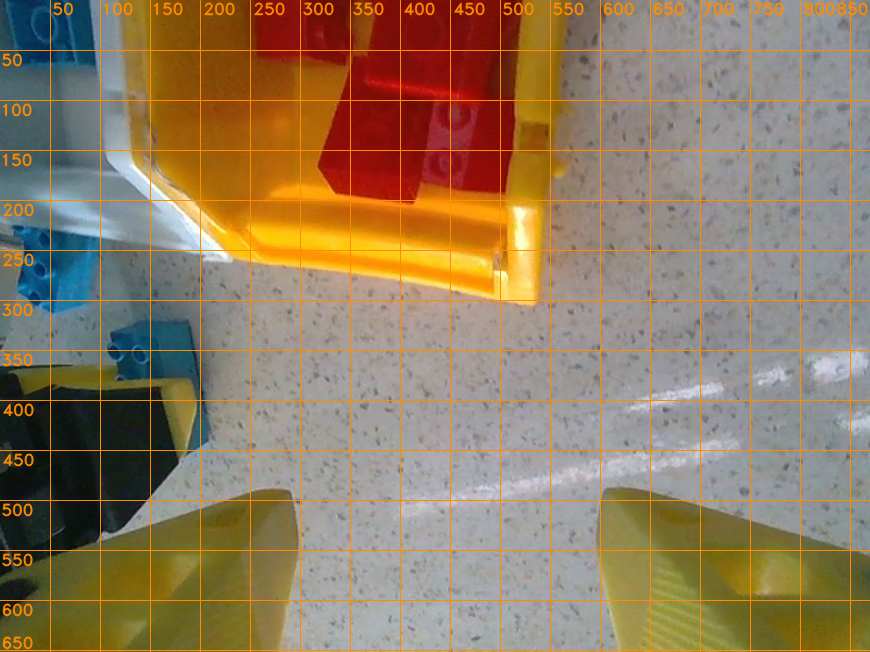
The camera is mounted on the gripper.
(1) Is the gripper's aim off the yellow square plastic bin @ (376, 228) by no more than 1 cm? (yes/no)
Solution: no
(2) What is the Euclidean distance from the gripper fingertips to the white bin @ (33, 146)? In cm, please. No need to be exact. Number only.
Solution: 26
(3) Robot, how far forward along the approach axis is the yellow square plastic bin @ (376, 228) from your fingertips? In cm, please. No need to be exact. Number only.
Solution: 12
